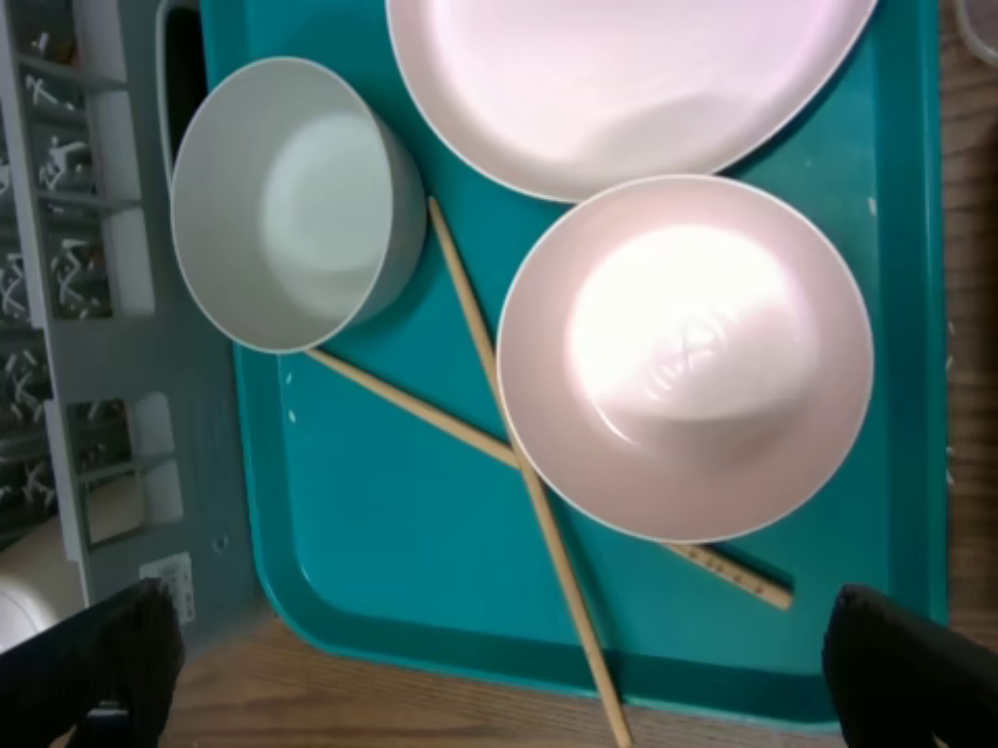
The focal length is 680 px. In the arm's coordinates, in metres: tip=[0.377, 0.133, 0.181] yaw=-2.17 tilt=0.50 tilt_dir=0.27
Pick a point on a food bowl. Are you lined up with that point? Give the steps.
Food bowl: pixel (687, 350)
Spot straight below the gripper: (682, 415)
Offset right in the image ≈ 0.001 m
Offset up in the image ≈ 0.026 m
Image right, in the arm's axes = (cos(yaw), sin(yaw)) = (cos(-2.17), sin(-2.17)) = (-0.564, -0.826)
Image up, in the arm's axes = (-sin(yaw), cos(yaw)) = (0.826, -0.564)
Move = offset right × image right + offset up × image up = 0.001 × (-0.564, -0.826) + 0.026 × (0.826, -0.564) = (0.021, -0.015) m
Target = tip + move = (0.377, 0.133) + (0.021, -0.015) = (0.398, 0.118) m
Distance to move = √(0.021² + (-0.015)²) = 0.026 m
Lined up (within 0.02 m)? 0.026 ≥ 0.02, so no
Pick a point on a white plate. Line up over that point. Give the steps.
White plate: pixel (585, 94)
Spot straight below the gripper: (682, 415)
Offset right in the image ≈ -0.041 m
Offset up in the image ≈ 0.124 m
Image right, in the arm's axes = (cos(yaw), sin(yaw)) = (cos(-2.17), sin(-2.17)) = (-0.564, -0.826)
Image up, in the arm's axes = (-sin(yaw), cos(yaw)) = (0.826, -0.564)
Move = offset right × image right + offset up × image up = -0.041 × (-0.564, -0.826) + 0.124 × (0.826, -0.564) = (0.126, -0.036) m
Target = tip + move = (0.377, 0.133) + (0.126, -0.036) = (0.503, 0.097) m
Distance to move = √(0.126² + (-0.036)²) = 0.131 m
Already lined up (within 0.02 m)? 0.131 ≥ 0.02, so no
